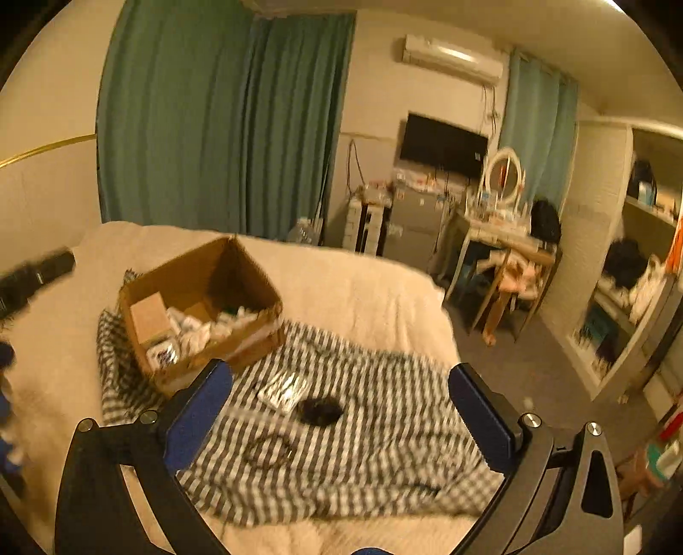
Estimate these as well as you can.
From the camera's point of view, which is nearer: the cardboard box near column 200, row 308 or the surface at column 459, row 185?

cardboard box near column 200, row 308

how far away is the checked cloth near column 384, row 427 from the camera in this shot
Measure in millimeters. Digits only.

410

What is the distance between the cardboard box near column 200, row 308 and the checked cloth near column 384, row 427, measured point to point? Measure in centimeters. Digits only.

46.3

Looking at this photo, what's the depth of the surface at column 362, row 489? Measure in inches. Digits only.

11.6

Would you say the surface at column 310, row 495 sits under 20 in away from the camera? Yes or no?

Yes

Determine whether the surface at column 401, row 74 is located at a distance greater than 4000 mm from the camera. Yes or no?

No

